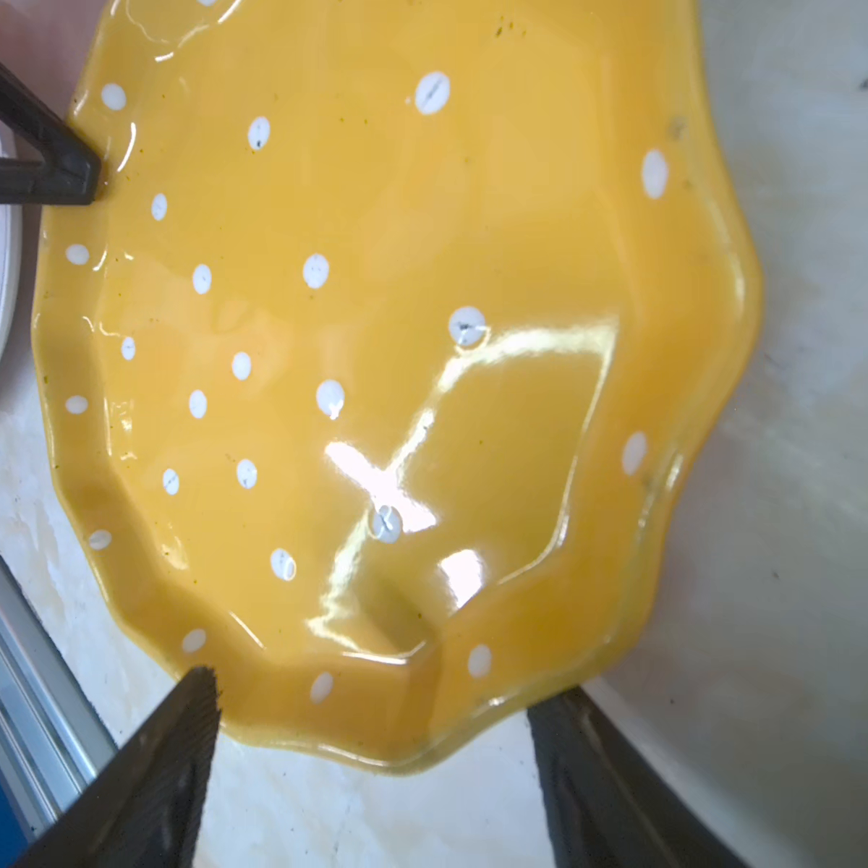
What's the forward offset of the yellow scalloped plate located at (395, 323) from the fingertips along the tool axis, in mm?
49 millimetres.
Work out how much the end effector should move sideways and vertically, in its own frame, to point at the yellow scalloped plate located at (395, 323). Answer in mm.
7 millimetres right, 54 millimetres up.
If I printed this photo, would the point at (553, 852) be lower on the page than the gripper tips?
Yes.
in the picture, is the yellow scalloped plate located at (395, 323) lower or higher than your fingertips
Higher.
